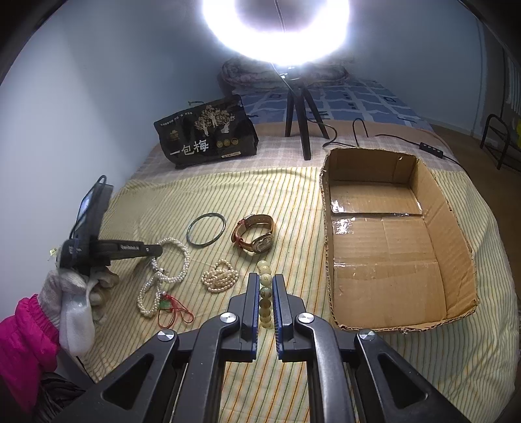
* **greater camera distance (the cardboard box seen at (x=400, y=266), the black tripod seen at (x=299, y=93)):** the black tripod
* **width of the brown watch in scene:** 5.8 centimeters
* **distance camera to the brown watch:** 26.2 centimeters
